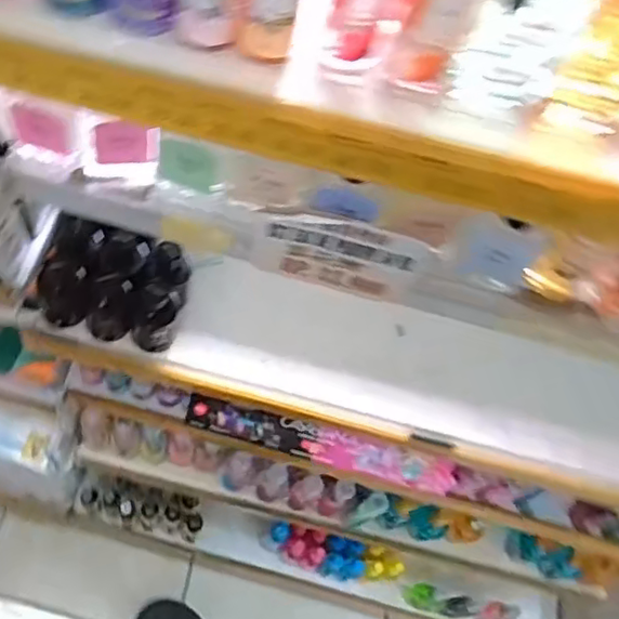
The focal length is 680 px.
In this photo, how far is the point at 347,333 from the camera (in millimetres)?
849

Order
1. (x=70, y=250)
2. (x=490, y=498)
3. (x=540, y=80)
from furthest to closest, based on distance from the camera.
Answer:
(x=490, y=498), (x=70, y=250), (x=540, y=80)

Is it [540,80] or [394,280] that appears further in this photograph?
[394,280]

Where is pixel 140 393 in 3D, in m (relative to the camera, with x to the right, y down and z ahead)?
(-0.239, 0.115, 0.939)

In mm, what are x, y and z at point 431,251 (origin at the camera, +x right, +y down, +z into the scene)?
(98, -51, 586)

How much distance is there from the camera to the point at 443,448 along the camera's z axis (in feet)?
2.47

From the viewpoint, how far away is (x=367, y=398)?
0.86 metres

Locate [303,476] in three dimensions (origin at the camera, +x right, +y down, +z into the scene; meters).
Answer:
(-0.016, 0.244, 1.057)

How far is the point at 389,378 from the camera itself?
2.769 ft

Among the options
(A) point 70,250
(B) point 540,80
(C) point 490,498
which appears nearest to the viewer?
(B) point 540,80

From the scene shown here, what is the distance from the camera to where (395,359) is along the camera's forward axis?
837mm

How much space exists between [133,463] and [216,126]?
0.89 meters

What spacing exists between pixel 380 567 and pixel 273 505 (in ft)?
0.85

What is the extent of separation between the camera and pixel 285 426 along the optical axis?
781 millimetres

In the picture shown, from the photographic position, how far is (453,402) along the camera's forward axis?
2.690 ft

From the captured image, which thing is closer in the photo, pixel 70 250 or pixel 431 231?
pixel 431 231

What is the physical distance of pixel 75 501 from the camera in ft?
4.13

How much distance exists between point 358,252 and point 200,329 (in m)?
0.39

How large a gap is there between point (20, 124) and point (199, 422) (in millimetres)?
408

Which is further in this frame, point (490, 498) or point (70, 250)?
point (490, 498)

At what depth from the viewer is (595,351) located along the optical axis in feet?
2.00

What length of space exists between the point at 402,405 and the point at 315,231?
0.40m

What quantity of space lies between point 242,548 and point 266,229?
909 mm
